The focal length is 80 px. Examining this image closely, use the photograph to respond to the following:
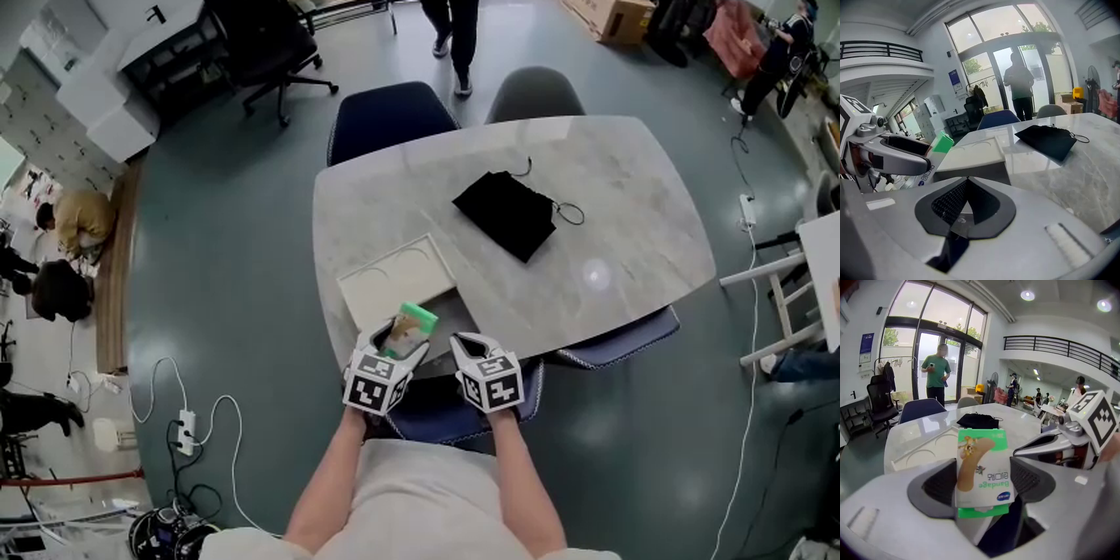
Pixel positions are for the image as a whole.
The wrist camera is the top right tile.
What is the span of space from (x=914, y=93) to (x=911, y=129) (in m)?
1.913

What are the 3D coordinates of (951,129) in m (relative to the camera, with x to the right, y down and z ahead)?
(-1.007, -0.377, 2.792)

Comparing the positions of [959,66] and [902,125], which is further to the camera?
[902,125]

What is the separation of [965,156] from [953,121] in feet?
8.453

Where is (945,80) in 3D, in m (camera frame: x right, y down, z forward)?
(-1.037, -1.917, 2.140)

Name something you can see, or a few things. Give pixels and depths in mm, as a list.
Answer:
- package (937, 145): 111 mm

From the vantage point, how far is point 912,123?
10.841ft

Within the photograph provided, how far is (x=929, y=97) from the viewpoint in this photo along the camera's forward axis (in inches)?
87.77

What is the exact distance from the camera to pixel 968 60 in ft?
6.332

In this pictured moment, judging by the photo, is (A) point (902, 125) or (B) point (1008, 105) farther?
(A) point (902, 125)

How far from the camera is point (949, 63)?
184.8 cm

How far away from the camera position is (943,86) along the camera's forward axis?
2263mm

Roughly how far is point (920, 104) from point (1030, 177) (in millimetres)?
3982

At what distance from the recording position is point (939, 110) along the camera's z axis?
248.3 cm

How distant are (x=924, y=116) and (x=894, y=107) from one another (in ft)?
8.930

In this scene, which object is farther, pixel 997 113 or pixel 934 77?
pixel 934 77

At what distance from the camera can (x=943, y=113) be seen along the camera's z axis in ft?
8.400

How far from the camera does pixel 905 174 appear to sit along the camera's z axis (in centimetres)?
7.8
